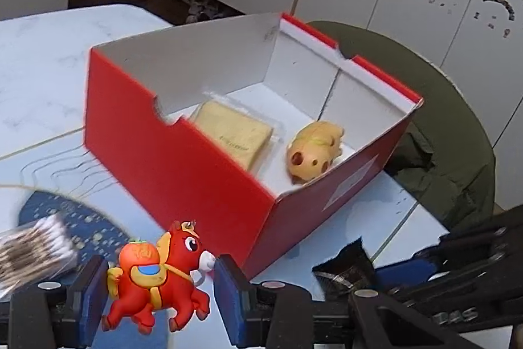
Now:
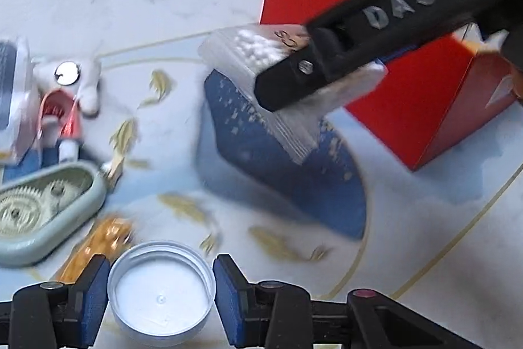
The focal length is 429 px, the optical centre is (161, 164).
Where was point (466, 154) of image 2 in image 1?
[302, 258]
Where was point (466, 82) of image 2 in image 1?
[271, 223]
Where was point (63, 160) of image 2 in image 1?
out of view
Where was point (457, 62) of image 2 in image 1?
[258, 206]
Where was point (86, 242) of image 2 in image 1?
out of view
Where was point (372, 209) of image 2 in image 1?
[173, 346]
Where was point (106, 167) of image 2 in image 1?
out of view
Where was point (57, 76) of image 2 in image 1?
out of view
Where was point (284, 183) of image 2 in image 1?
hidden
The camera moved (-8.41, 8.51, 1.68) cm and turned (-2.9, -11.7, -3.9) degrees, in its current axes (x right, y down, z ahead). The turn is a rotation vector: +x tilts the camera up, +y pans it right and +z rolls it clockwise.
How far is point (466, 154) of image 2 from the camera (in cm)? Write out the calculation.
In image 1: (302, 258)
Lens distortion: too large to triangulate
Estimated depth ≈ 31.1 cm
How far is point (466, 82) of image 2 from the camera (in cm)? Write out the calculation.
In image 1: (271, 223)
Lens distortion: too large to triangulate
Estimated depth ≈ 22.9 cm
